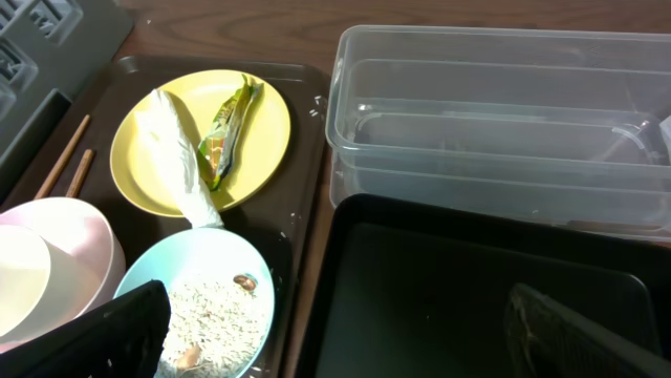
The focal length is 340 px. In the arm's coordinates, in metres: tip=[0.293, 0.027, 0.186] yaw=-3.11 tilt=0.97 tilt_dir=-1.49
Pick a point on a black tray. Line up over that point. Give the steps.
Black tray: at (425, 266)
Where the gripper would land: (351, 361)
Gap right in the picture ≈ 0.064 m
Gap up in the picture ≈ 0.073 m
Picture right, in the arm's axes = (cos(yaw), sin(yaw)) = (cos(-3.11), sin(-3.11)) = (-1.000, -0.032)
Picture up, in the arm's axes = (-sin(yaw), cos(yaw)) = (0.032, -1.000)
Move = gap right × picture right + gap up × picture up = 0.064 × (-1.000, -0.032) + 0.073 × (0.032, -1.000) = (-0.062, -0.075) m
Goal = tip + move = (0.293, 0.027) + (-0.062, -0.075) = (0.231, -0.048) m
Length of the move = √((-0.062)² + (-0.075)²) = 0.097 m
Lined up before moving (within 0.02 m)? 0.097 ≥ 0.02, so no
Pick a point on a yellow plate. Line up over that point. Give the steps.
Yellow plate: at (201, 89)
Where the gripper would land: (351, 361)
Gap right in the picture ≈ -0.166 m
Gap up in the picture ≈ 0.278 m
Picture right, in the arm's axes = (cos(yaw), sin(yaw)) = (cos(-3.11), sin(-3.11)) = (-1.000, -0.032)
Picture up, in the arm's axes = (-sin(yaw), cos(yaw)) = (0.032, -1.000)
Move = gap right × picture right + gap up × picture up = -0.166 × (-1.000, -0.032) + 0.278 × (0.032, -1.000) = (0.175, -0.273) m
Goal = tip + move = (0.293, 0.027) + (0.175, -0.273) = (0.468, -0.246) m
Length of the move = √(0.175² + (-0.273)²) = 0.324 m
Lined up before moving (within 0.02 m)? 0.324 ≥ 0.02, so no
